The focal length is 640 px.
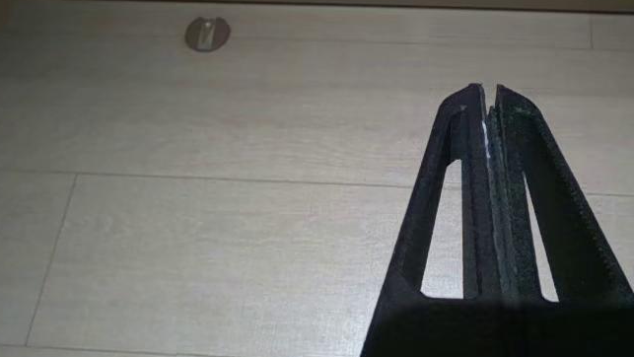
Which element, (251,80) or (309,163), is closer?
(309,163)

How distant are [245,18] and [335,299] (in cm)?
39.3

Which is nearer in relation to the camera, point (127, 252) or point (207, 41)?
point (127, 252)

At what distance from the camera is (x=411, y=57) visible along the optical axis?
2.622 ft

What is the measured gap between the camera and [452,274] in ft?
2.246

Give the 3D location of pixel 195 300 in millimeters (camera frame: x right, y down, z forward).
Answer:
(-127, 131, 738)

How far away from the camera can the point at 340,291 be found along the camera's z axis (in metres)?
0.710

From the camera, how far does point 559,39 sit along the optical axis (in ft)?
2.525

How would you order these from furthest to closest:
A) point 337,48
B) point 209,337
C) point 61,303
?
point 337,48 → point 61,303 → point 209,337

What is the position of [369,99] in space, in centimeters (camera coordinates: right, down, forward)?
(6.6, -9.8, 78.9)

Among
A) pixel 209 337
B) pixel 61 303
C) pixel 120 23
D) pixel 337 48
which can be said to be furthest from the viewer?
pixel 120 23

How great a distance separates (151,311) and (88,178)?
0.188 meters

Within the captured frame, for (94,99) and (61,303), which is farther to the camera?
(94,99)

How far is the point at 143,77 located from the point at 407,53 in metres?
0.338

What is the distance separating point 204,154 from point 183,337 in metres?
0.213

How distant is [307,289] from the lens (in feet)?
2.355

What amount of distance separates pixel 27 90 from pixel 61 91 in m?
0.046

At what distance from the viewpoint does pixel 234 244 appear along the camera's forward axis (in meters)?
0.754

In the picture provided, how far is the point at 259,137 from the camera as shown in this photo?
0.798 m

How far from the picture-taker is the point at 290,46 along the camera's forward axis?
83.7cm

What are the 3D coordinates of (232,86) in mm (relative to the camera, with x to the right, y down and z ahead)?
(-103, -117, 830)

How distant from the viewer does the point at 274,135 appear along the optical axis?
2.604 ft

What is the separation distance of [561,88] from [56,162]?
0.621 metres
